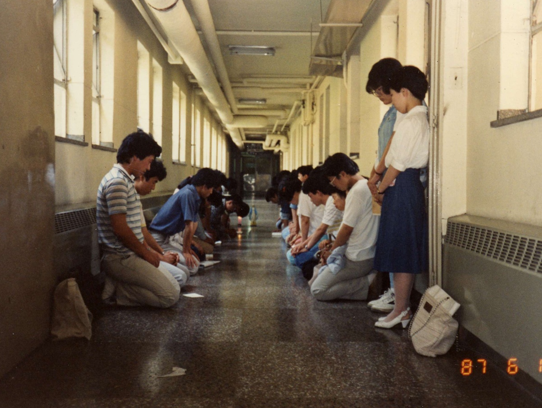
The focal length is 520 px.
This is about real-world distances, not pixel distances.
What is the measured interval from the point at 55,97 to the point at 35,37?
7.32ft

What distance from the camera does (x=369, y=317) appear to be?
376 centimetres

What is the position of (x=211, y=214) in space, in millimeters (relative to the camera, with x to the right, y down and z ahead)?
(-992, 185, 8796)

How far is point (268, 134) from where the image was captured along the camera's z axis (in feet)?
82.3

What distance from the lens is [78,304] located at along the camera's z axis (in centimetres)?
316

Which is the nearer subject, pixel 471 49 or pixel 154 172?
pixel 471 49

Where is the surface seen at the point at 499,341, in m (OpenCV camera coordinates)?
(1.12, 0.68, 2.56)

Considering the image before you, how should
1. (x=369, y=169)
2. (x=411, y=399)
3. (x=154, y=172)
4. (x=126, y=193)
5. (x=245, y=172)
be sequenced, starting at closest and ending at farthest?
(x=411, y=399) → (x=126, y=193) → (x=154, y=172) → (x=369, y=169) → (x=245, y=172)

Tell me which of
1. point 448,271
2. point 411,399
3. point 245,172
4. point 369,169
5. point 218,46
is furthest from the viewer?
point 245,172

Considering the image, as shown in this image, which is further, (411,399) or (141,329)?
(141,329)

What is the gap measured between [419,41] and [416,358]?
2.93m

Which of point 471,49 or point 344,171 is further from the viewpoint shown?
point 344,171

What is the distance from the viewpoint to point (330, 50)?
7.84 metres

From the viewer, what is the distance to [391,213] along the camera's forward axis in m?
3.33

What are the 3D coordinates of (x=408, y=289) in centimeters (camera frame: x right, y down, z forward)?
(90, 56, 340)

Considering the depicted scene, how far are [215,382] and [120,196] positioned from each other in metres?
1.75

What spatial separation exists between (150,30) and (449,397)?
7442mm

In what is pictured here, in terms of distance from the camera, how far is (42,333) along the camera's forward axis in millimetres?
3027

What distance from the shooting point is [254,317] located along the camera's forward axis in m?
3.74

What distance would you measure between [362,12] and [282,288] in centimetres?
337

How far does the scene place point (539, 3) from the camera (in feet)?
9.30

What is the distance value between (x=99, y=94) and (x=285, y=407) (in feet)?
15.9

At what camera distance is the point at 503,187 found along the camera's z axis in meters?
2.86
